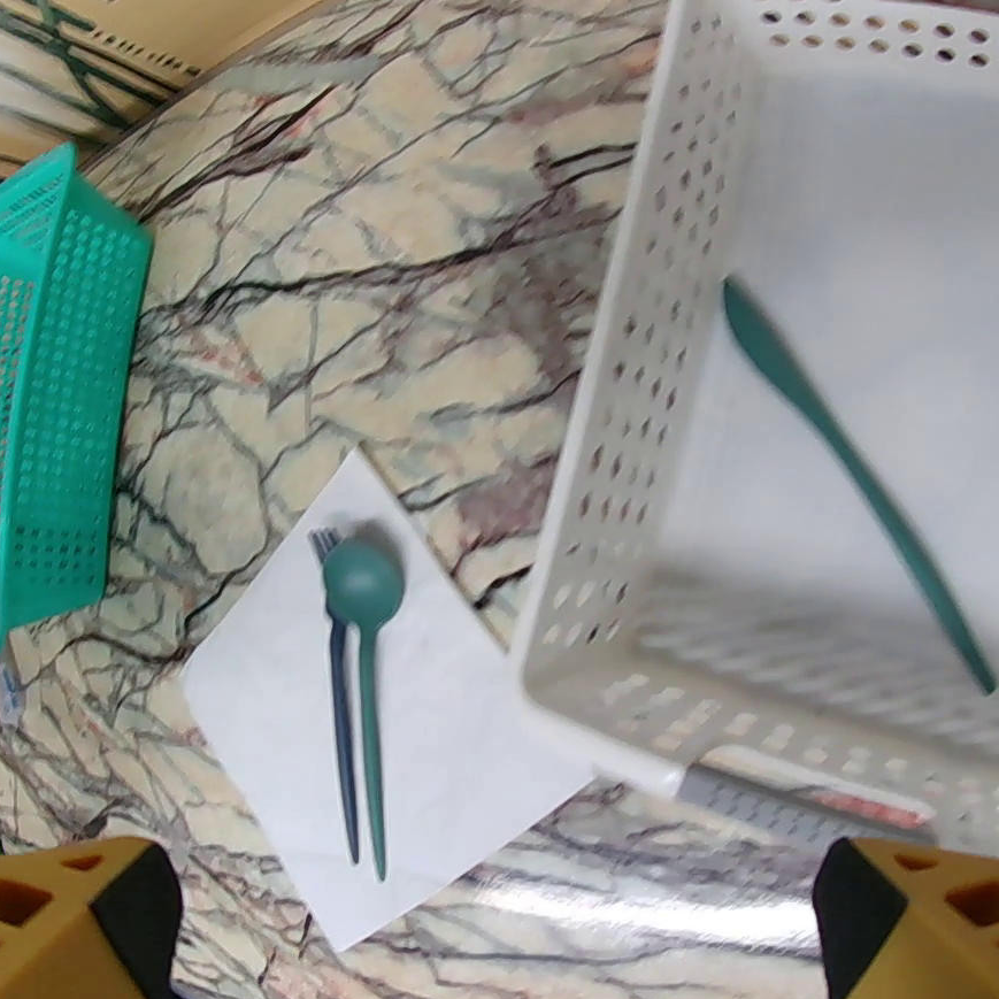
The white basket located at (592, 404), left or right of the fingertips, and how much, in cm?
right: 2.5cm
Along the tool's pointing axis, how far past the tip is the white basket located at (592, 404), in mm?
159mm
